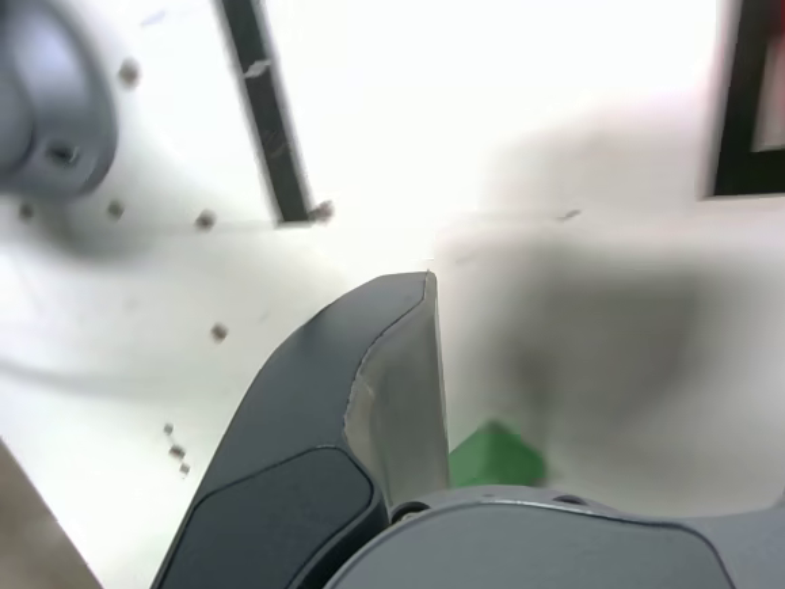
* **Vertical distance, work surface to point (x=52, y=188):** 1.5cm.
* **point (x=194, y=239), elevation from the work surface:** 0.0cm.
